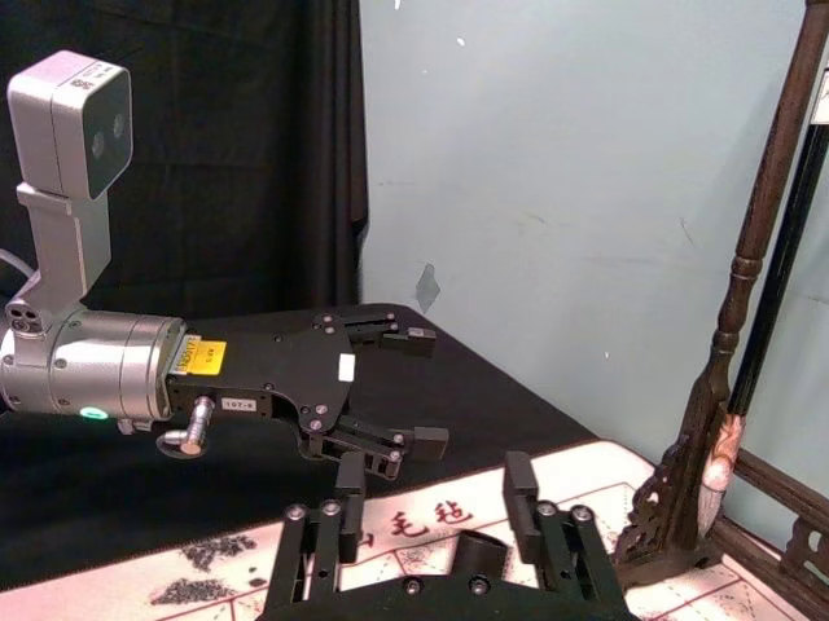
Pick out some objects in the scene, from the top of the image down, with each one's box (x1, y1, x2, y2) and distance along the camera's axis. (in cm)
black curtain: [0, 0, 368, 318]; 78.6 cm
dark wooden brush stand: [614, 0, 829, 620]; 30.0 cm
calligraphy brush: [698, 69, 829, 538]; 25.5 cm
white calligraphy felt mat: [0, 441, 806, 621]; 29.9 cm

